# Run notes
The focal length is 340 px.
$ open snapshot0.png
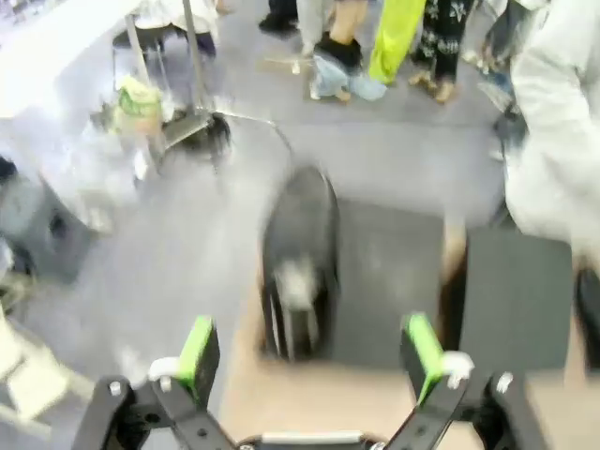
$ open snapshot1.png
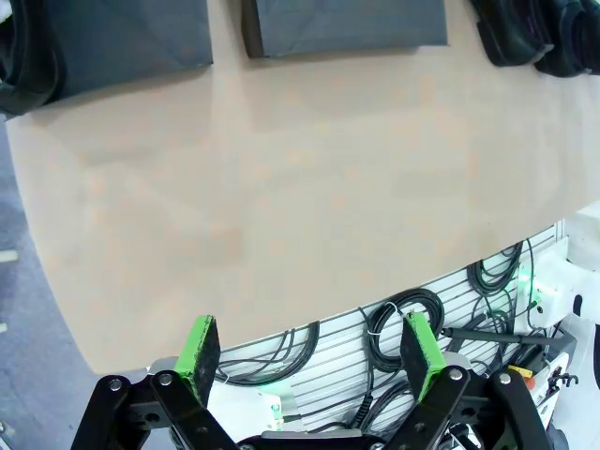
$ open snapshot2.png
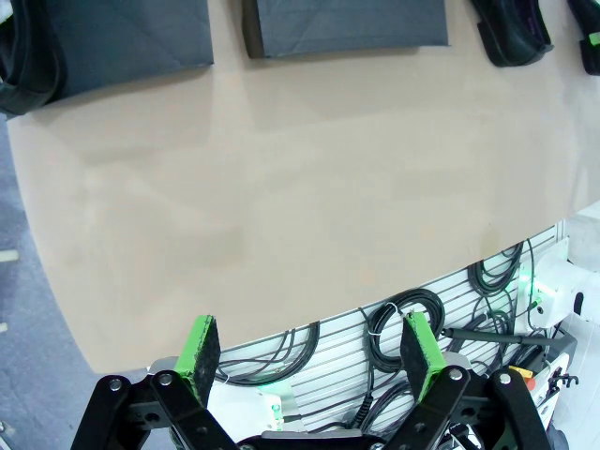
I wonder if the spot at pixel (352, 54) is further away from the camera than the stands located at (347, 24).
yes
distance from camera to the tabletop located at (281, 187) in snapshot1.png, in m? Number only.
0.37
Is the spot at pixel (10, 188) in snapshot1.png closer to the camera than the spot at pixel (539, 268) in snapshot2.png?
no
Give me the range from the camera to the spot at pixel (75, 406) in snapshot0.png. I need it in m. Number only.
1.09
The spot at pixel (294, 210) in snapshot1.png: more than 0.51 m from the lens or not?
no
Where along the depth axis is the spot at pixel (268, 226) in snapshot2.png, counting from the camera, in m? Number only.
0.38
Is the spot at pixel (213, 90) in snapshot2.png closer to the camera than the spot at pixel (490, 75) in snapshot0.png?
yes
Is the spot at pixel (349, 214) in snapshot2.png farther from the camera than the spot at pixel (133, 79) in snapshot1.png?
yes
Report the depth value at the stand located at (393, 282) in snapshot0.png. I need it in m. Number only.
0.42
